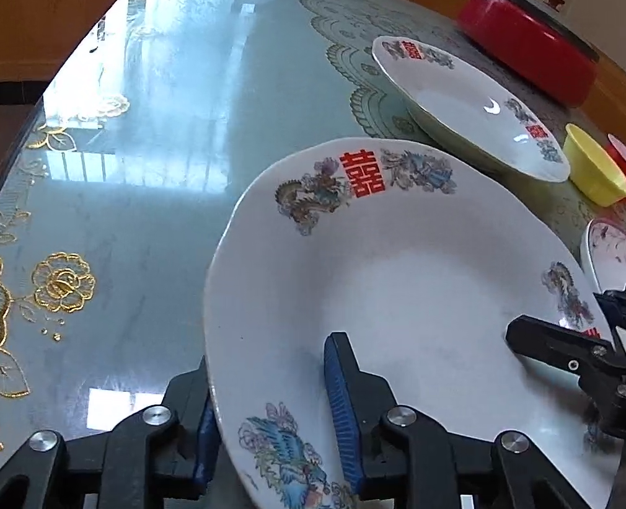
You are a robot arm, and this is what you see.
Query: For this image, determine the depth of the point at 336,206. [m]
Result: About 0.160 m.
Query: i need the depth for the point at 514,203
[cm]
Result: About 19.3 cm.
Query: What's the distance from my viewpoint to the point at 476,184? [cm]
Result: About 19.2 cm.
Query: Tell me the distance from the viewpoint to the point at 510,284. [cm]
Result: About 18.5 cm.
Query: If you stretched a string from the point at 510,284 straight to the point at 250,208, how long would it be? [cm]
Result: About 14.3 cm.
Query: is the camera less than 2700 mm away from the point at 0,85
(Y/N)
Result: Y.
